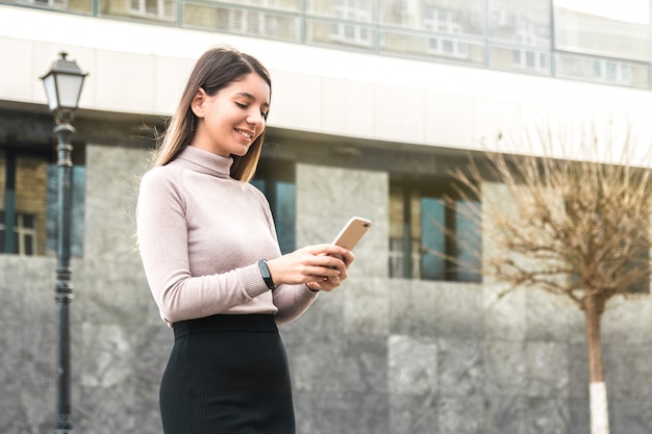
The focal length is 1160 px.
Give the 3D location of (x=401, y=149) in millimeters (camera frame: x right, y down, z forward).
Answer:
(1087, -975, 16750)

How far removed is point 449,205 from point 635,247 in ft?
10.8

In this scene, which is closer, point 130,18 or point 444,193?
point 130,18

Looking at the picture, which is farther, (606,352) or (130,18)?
(606,352)

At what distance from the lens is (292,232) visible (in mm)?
16062

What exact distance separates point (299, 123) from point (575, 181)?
3681mm

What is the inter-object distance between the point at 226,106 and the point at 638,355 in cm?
1585

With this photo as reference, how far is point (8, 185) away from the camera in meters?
14.8

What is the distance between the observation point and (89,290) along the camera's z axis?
14.6 m

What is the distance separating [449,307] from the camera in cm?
1673

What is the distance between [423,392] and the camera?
1623 cm

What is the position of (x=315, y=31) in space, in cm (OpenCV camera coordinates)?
(-15, -255, 1598)

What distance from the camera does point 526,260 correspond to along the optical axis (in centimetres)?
1733

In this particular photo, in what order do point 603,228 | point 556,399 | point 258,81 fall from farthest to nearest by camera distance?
point 556,399 → point 603,228 → point 258,81

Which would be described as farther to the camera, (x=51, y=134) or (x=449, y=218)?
(x=449, y=218)

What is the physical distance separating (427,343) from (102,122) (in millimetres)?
5451

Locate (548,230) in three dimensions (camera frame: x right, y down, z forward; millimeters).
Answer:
(2906, 177, 15203)

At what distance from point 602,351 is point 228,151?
15258 millimetres

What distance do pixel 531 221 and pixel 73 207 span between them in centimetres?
587

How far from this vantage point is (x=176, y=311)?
2826 mm

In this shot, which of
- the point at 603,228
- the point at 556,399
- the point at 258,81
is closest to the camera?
the point at 258,81

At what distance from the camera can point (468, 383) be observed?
16.6 metres

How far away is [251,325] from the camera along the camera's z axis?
9.64ft
